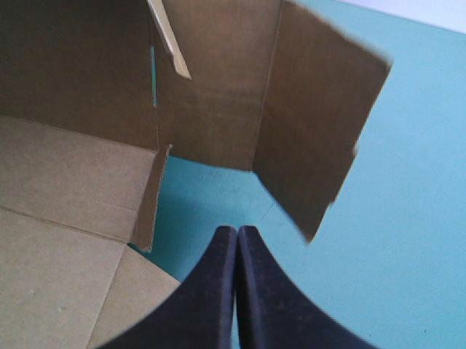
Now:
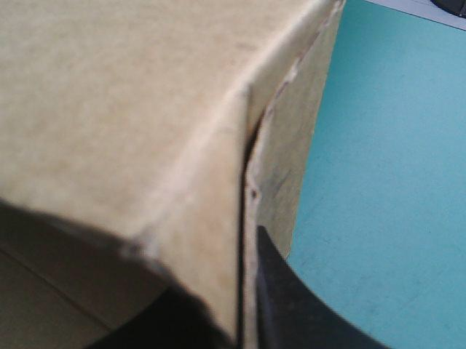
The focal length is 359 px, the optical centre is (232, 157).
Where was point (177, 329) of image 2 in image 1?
on the gripper
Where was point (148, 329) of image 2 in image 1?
on the gripper
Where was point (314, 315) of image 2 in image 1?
on the gripper
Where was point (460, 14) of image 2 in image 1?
out of view
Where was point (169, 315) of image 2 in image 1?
on the gripper
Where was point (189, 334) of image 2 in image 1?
on the gripper
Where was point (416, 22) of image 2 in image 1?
out of view
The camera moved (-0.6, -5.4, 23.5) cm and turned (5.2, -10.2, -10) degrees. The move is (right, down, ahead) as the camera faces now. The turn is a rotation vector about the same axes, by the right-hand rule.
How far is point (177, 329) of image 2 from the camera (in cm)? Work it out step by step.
Same point in image 1: it moves with the camera, so can't triangulate
Estimated depth ~ 6.4 cm
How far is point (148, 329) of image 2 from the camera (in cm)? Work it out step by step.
Same point in image 1: it moves with the camera, so can't triangulate
Estimated depth ~ 6.4 cm
